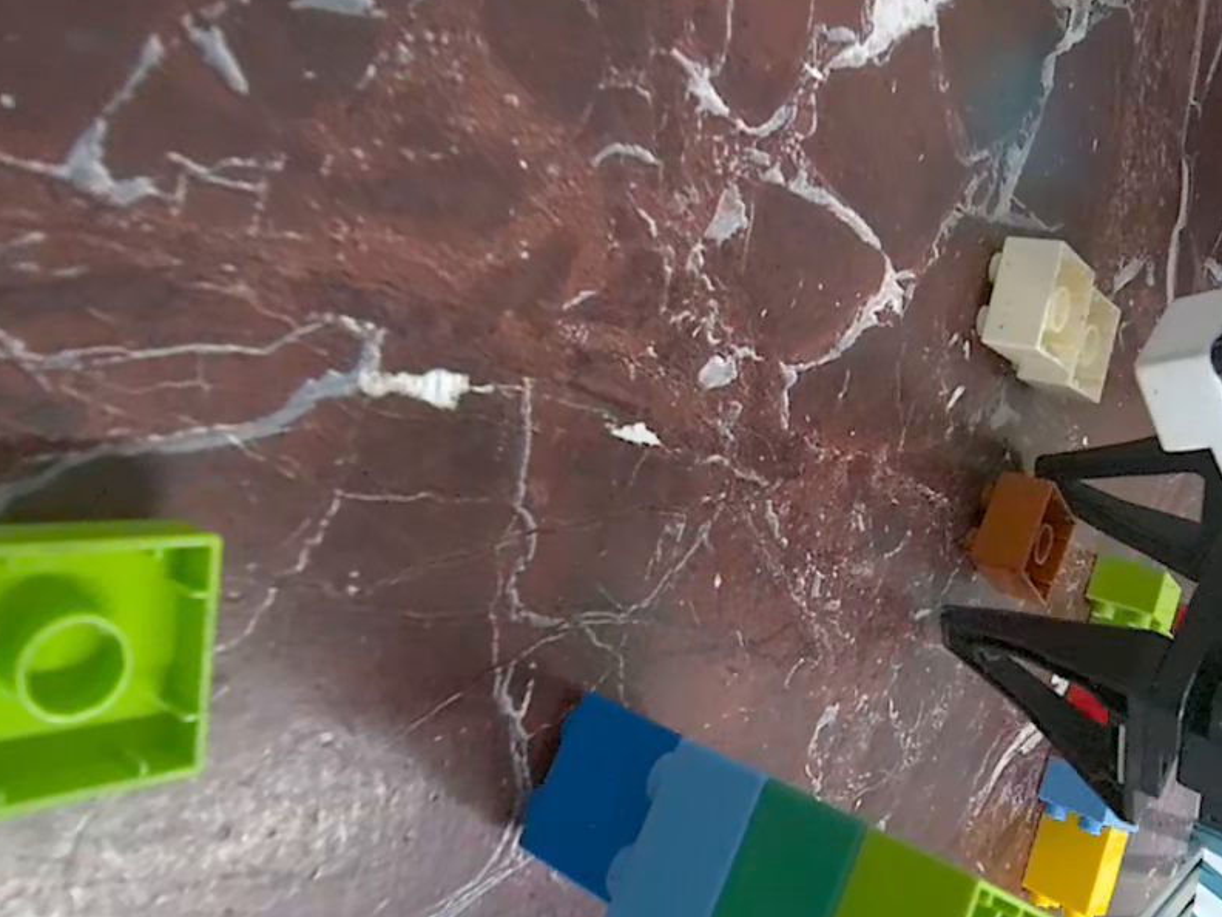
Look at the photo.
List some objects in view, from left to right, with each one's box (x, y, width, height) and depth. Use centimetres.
- blue toy brick: [522, 695, 158, 205], 20.2 cm
- white toy brick: [978, 238, 141, 163], 31.3 cm

